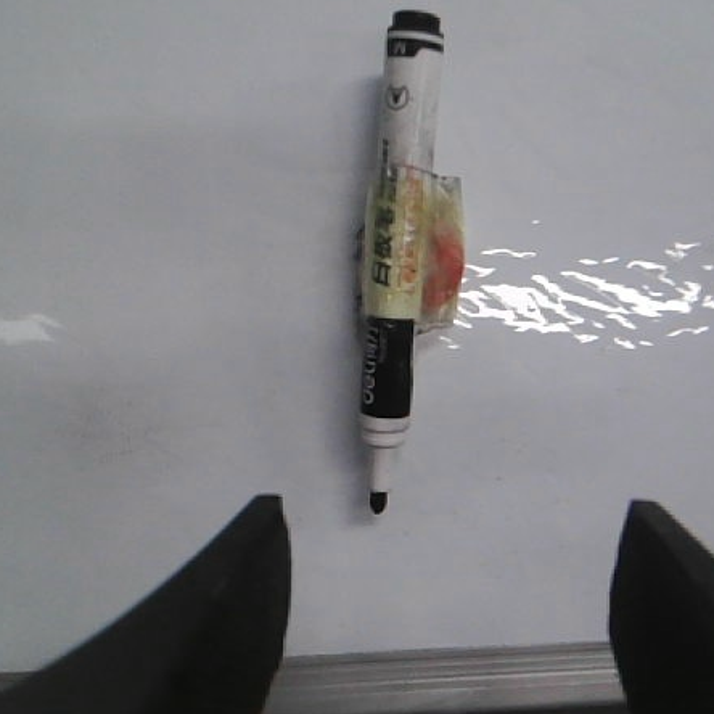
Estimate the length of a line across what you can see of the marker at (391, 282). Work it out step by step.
True size: about 13.4 cm
Endpoints: (371, 508), (415, 11)
Size in pixels = sqrt((415 - 371)^2 + (508 - 11)^2) = 499 px
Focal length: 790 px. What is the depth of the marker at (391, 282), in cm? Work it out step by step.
Distance = focal length * true size / size in pixels = 790 * 13.4 / 499 = 21.2 cm
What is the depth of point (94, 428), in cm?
23.5
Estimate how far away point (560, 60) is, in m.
0.23
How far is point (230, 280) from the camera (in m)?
0.23
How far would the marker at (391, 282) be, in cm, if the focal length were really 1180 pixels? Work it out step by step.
Distance = focal length * true size / size in pixels = 1180 * 13.4 / 499 = 31.7 cm
